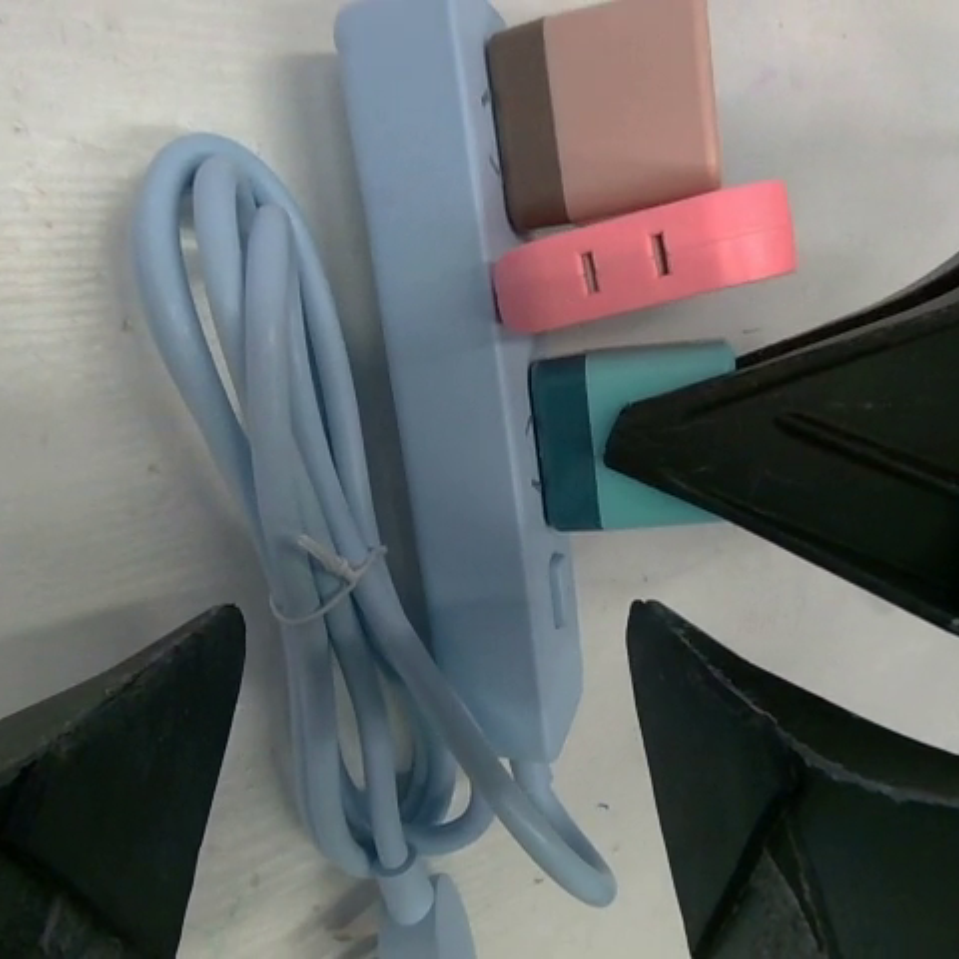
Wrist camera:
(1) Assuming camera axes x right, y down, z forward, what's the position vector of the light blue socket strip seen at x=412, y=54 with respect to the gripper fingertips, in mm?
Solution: (-5, -108, 2)
